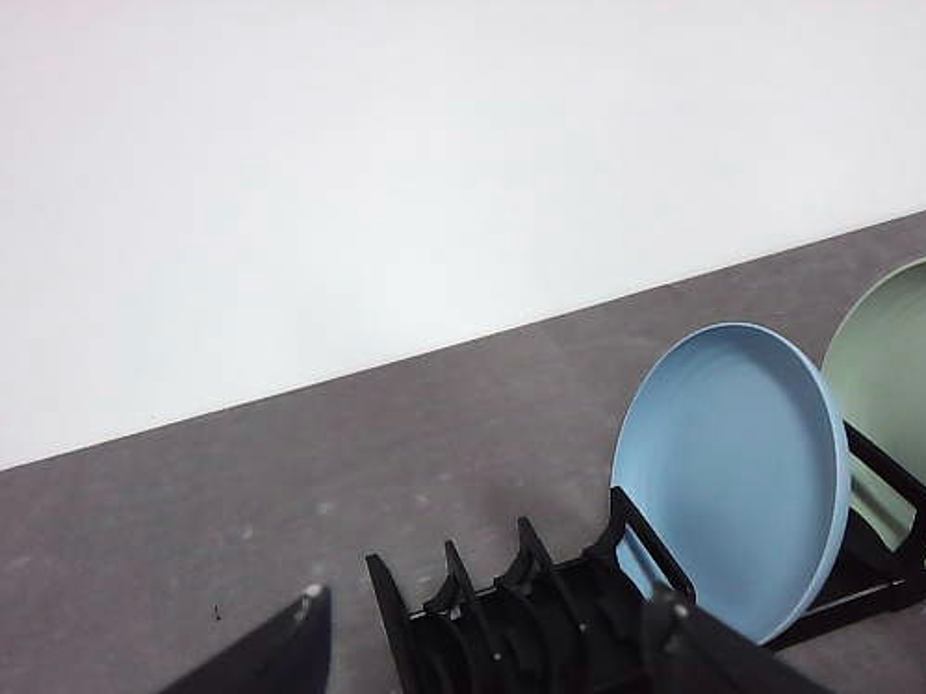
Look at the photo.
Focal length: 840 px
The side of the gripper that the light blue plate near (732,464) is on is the right.
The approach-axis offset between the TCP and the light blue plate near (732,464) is thirty-nine centimetres.
